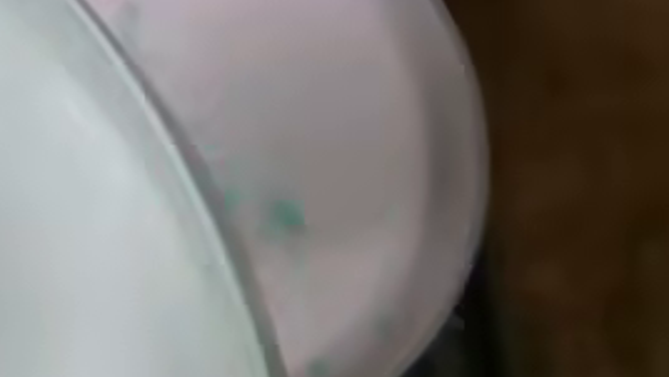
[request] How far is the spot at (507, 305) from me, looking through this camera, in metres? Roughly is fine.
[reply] Roughly 0.27 metres.
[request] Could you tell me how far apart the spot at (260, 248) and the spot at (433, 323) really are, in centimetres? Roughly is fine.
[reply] Roughly 6 centimetres.
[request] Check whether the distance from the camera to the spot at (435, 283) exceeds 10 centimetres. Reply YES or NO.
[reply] YES.
